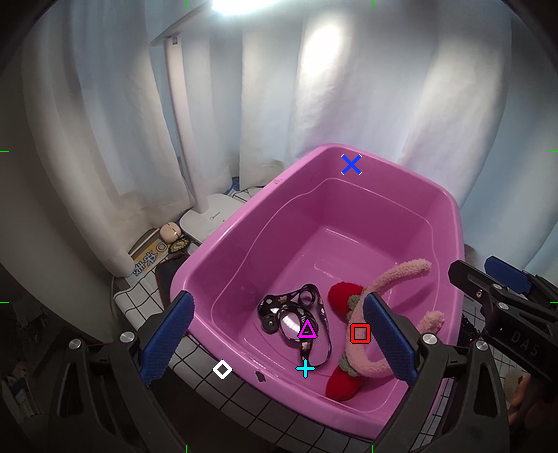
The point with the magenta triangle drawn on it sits 30.4 centimetres from the camera.
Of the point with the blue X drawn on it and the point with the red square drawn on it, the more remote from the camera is the point with the blue X drawn on it.
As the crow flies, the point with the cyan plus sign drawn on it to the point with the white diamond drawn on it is 12.5 centimetres.
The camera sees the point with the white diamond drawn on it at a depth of 26.7 centimetres.
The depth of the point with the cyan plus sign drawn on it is 27.3 centimetres.
